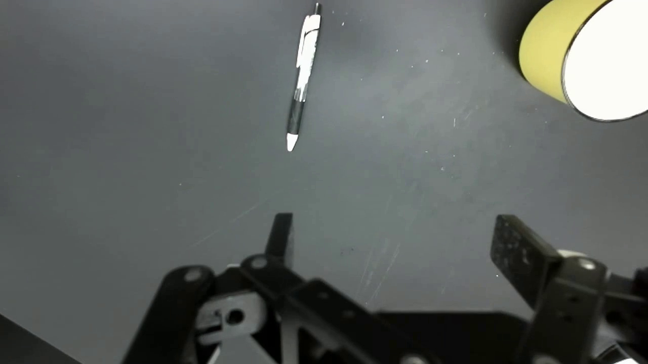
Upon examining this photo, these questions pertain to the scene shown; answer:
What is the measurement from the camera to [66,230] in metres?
0.435

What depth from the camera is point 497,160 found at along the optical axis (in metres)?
0.394

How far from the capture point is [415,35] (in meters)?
0.338

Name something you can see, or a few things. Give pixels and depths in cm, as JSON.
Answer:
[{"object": "pen", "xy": [304, 76], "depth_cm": 35.0}, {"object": "table", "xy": [405, 172], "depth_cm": 40.1}, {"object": "yellow mug", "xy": [582, 52], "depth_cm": 26.0}]

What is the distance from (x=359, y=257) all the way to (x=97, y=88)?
332 millimetres

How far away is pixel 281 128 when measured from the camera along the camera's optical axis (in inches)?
14.89

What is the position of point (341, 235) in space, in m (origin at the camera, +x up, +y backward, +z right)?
(-0.061, -0.439, 0.018)

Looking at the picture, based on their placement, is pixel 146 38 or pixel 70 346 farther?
pixel 70 346

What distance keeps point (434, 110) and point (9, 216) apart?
19.13 inches

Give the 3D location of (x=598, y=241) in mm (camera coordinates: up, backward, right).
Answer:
(-69, -443, 324)

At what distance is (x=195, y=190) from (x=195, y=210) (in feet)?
0.088

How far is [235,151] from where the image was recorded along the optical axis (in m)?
0.390

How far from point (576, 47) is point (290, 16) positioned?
0.224 metres

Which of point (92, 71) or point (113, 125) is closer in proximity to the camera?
point (92, 71)

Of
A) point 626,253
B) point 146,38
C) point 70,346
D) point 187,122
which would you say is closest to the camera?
point 146,38

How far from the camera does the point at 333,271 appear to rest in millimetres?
464

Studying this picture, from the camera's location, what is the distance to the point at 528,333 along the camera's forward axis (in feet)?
0.253

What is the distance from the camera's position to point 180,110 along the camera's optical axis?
369 mm
